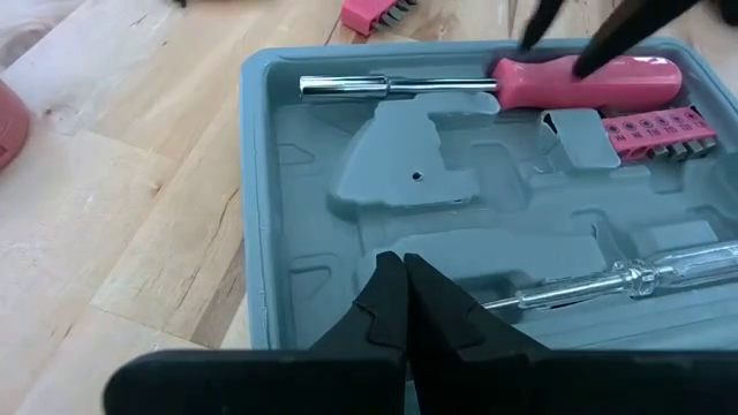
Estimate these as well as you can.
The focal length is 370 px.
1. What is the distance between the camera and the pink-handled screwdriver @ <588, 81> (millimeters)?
Around 162 millimeters.
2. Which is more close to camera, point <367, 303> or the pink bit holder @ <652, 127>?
Point <367, 303>, by the look of it.
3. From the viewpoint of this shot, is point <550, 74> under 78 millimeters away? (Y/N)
N
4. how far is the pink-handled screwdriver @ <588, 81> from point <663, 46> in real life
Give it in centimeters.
Around 4.9 centimeters.
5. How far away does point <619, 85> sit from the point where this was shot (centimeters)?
The depth is 16.4 centimeters.
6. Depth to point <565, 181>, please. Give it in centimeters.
15.2 centimeters, roughly.
